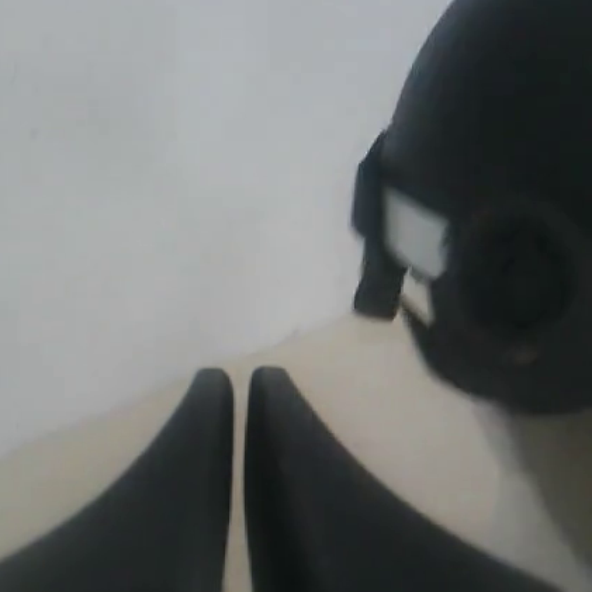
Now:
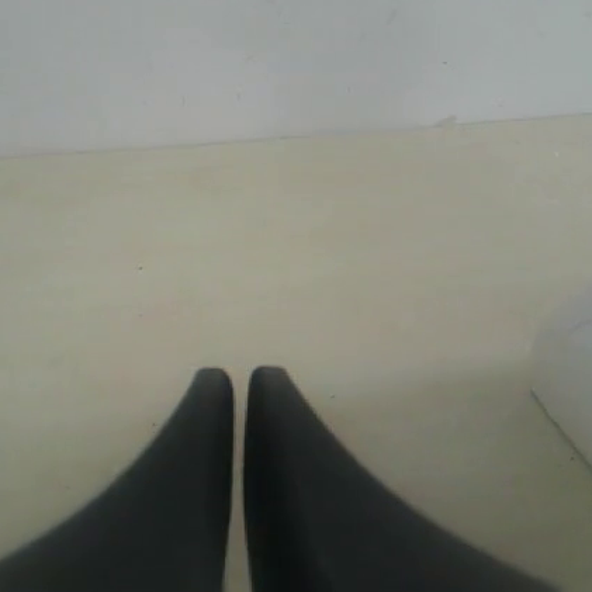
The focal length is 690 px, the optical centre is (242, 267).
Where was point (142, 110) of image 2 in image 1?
[8, 416]
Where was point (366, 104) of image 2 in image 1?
[222, 344]
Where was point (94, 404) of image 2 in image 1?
out of view
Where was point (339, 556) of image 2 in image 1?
on the gripper
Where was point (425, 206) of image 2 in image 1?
hidden
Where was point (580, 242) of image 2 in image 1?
[441, 465]
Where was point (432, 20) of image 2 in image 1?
[260, 262]
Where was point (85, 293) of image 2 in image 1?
out of view
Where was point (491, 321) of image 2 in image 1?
out of view
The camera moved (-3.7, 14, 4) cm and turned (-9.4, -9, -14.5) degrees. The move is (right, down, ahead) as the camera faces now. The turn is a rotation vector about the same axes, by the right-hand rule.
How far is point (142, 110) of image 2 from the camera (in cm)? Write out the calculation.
Same point in image 1: (8, 416)
Lens distortion: small
Without the rotation = (8, 416) rotated by (9.4, 9, 14.5) degrees = (111, 252)
Shift in y = 252 - 110 = 142 px
Pixels from centre = 252 - 267 = -15 px
Depth = (focal length * move down - pixels from centre * move ahead) / shift = (690 * 14 - (-15) * 4) / 142 = (9660 - (-60)) / 142 = 9720 / 142 = 68.5 cm
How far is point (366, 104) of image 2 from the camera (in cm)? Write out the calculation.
Same point in image 1: (222, 344)
Lens distortion: small
Without the rotation = (222, 344) rotated by (9.4, 9, 14.5) degrees = (325, 238)
Shift in y = 238 - 104 = 134 px
Pixels from centre = 238 - 267 = -29 px
Depth = (focal length * move down - pixels from centre * move ahead) / shift = (690 * 14 - (-29) * 4) / 134 = (9660 - (-116)) / 134 = 9776 / 134 = 73.0 cm
